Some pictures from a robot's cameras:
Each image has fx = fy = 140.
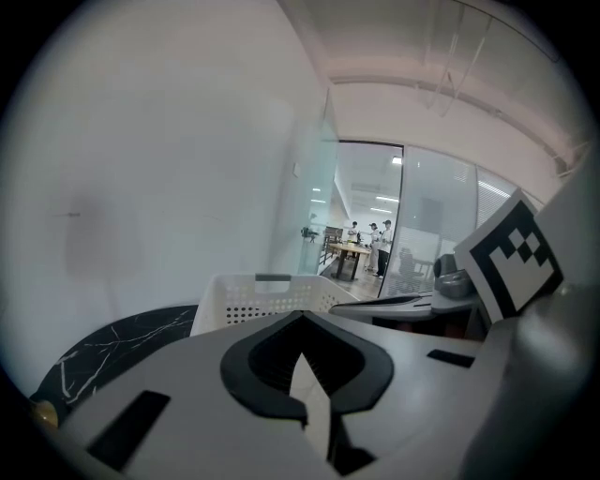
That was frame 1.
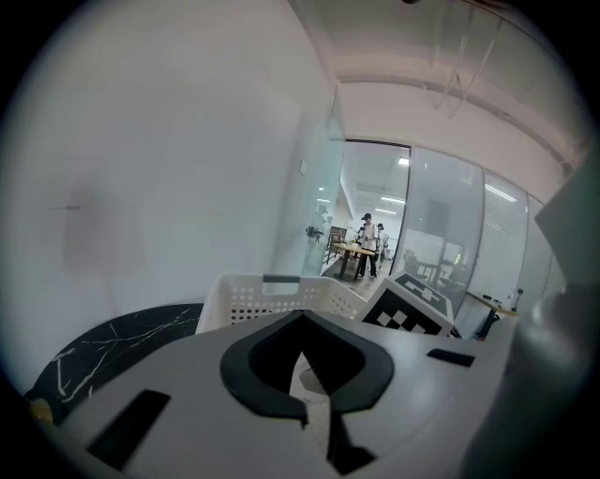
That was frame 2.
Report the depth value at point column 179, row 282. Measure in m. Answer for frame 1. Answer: About 0.396 metres.
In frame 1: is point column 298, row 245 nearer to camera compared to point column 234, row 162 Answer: No.
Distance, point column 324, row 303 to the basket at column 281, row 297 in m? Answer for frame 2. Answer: About 0.109 metres.
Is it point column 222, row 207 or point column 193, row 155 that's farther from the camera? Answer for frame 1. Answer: Point column 222, row 207.
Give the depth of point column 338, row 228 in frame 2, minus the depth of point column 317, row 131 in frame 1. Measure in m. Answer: 2.007 metres.
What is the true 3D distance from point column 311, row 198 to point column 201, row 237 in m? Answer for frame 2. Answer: About 0.947 metres.
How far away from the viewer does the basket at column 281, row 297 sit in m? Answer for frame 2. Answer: About 0.281 metres.
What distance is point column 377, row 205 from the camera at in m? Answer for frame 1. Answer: About 2.270 metres.
